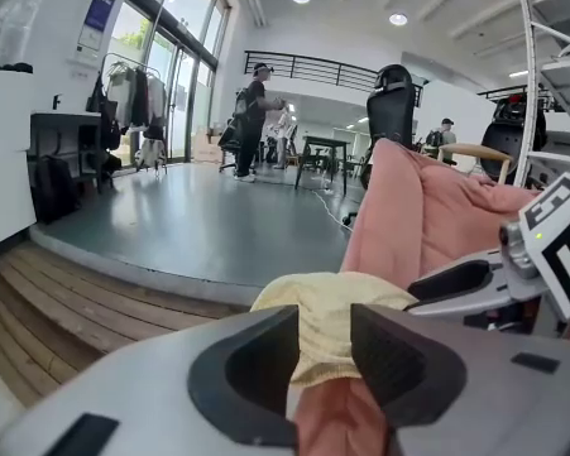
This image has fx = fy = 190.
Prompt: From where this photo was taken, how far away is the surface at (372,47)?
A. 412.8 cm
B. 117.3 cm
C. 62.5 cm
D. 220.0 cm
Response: A. 412.8 cm

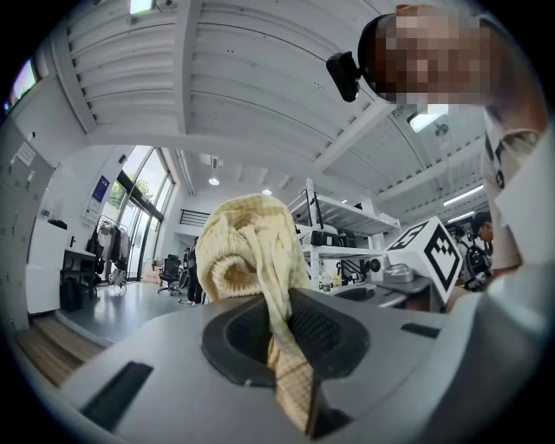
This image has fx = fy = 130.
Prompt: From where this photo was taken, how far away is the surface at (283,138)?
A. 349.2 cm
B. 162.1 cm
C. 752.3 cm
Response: B. 162.1 cm

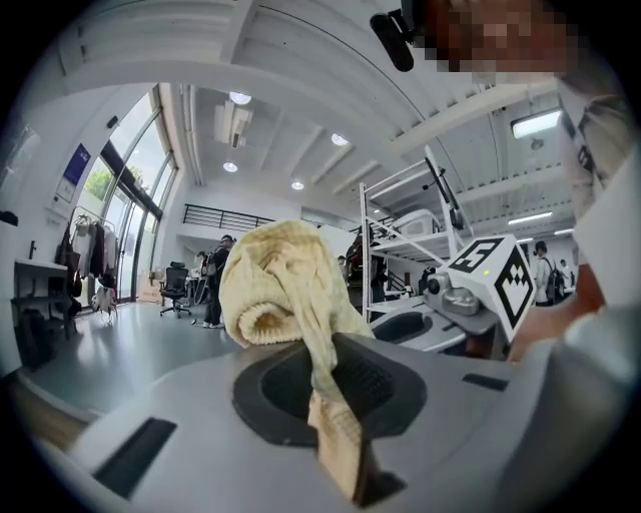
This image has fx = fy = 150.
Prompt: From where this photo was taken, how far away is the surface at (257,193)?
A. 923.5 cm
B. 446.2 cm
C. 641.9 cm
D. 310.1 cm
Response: C. 641.9 cm

